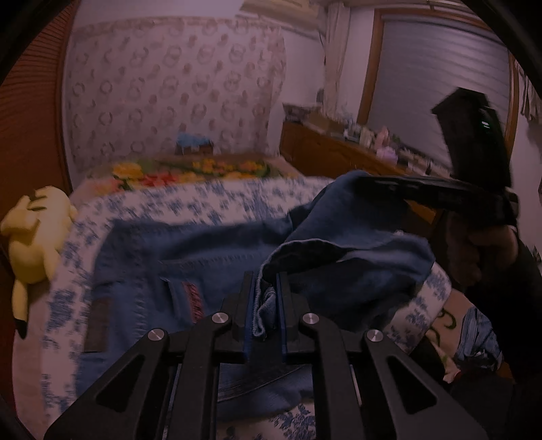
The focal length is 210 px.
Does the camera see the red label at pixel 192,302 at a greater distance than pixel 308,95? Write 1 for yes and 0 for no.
0

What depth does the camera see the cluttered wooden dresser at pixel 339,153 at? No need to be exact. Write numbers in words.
One hundred sixty-two centimetres.

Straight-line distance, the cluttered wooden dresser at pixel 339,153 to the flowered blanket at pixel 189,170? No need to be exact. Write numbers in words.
One hundred twenty-one centimetres.

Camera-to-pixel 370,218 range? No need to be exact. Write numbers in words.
Seventeen centimetres.

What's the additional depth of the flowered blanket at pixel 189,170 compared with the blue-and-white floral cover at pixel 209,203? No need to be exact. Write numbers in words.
Eighty centimetres.

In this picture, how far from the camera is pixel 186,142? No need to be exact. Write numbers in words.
One hundred seventy-five centimetres.

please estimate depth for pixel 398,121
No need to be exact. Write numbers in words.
One hundred forty-six centimetres.

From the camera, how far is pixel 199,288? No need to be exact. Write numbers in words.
Twenty-one centimetres.

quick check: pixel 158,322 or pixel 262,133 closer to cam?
Pixel 158,322.

